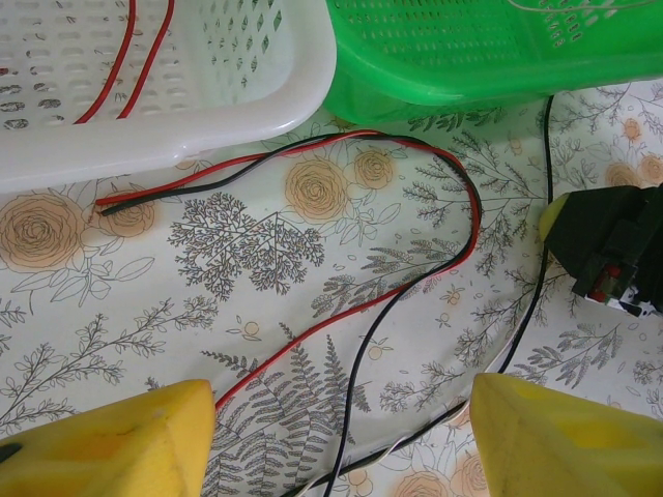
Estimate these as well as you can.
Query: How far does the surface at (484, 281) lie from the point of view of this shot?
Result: 26.9cm
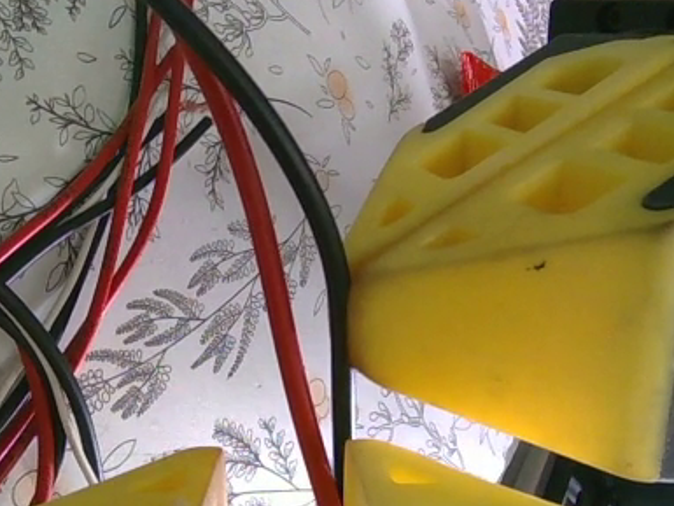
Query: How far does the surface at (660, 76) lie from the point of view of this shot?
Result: 9.9cm
